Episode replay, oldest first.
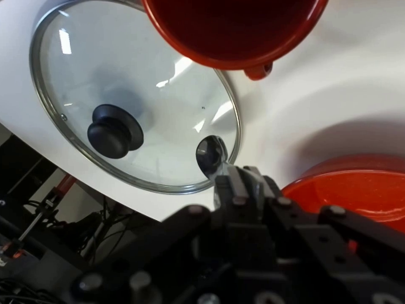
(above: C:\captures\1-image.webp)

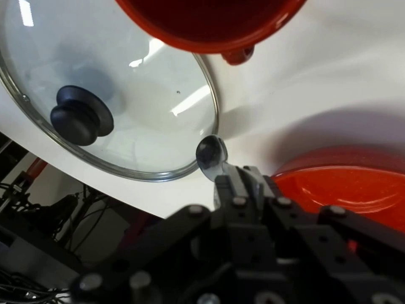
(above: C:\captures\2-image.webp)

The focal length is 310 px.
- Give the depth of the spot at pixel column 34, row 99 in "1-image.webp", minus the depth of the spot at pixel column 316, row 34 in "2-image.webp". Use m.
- 0.179 meters
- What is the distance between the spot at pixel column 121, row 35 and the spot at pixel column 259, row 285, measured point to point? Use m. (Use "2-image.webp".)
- 0.231 meters
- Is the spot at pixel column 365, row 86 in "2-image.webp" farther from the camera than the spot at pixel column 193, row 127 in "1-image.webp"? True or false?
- False
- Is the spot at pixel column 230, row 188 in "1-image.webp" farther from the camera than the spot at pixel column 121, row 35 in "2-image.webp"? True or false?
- False
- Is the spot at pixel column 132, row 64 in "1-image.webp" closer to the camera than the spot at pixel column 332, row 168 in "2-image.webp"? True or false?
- False
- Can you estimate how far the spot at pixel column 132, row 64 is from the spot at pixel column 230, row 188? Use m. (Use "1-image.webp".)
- 0.196 meters
